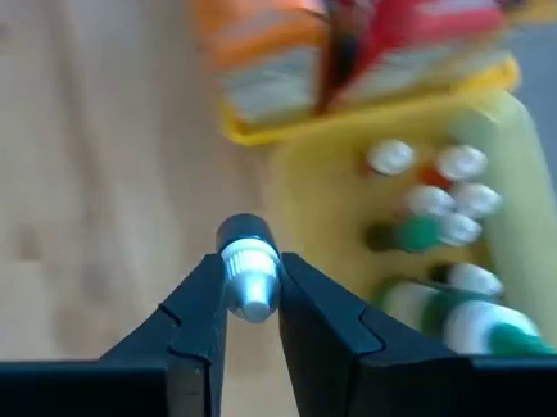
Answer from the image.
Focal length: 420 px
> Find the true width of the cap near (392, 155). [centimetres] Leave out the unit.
2.5
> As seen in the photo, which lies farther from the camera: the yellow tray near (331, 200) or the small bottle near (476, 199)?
yellow tray
